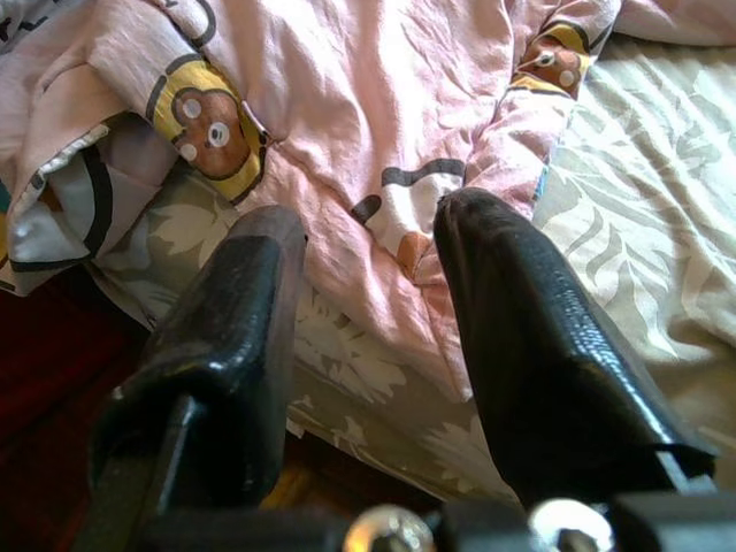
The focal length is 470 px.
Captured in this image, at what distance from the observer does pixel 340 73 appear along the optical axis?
0.280 meters

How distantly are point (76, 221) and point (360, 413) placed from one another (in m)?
0.237

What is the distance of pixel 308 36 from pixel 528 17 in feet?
0.517

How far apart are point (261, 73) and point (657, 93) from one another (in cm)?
27.8

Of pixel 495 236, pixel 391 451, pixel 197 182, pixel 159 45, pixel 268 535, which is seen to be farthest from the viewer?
pixel 391 451

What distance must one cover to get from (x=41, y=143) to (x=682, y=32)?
1.454 ft

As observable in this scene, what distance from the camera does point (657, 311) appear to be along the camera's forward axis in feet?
0.772

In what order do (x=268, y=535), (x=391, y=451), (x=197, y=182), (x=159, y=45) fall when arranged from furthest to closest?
1. (x=391, y=451)
2. (x=197, y=182)
3. (x=159, y=45)
4. (x=268, y=535)

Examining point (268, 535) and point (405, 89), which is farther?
point (405, 89)

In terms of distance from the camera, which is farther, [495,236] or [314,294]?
[314,294]

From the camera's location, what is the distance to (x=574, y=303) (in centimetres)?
6.1

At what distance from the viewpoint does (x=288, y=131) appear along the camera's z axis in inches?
10.70

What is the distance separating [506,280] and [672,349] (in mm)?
213

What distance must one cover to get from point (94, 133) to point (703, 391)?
0.345 metres

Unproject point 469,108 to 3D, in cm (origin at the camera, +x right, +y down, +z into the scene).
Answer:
(6.7, -10.2, 28.8)

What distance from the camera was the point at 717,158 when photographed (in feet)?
0.966

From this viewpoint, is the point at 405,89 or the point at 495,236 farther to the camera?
the point at 405,89

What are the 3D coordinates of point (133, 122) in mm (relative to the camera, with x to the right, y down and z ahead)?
(-133, -86, 267)

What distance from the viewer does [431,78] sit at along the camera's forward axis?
297 mm

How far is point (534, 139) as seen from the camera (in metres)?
0.273

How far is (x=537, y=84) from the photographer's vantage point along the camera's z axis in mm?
302

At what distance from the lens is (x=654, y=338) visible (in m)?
0.229

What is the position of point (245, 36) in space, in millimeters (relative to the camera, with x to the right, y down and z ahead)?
(-68, -136, 266)
